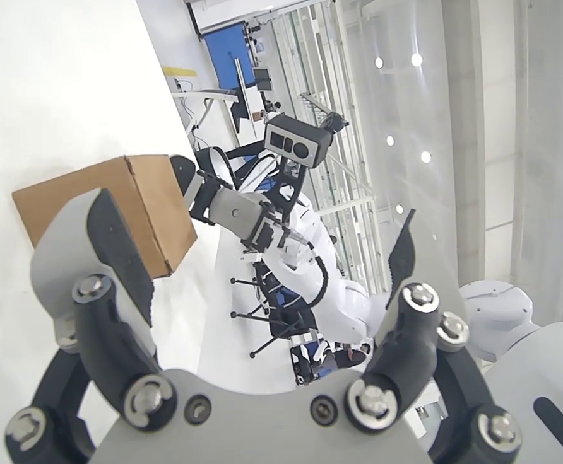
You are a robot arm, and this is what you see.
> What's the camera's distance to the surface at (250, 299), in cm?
I'd say 388.4 cm.
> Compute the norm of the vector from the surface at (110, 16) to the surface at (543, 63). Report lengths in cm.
~486.3 cm
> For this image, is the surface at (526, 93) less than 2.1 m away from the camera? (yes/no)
No
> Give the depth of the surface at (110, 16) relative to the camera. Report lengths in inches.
Its depth is about 15.0 in.
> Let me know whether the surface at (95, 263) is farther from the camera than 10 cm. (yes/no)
No
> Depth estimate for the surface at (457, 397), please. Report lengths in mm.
Roughly 80 mm.
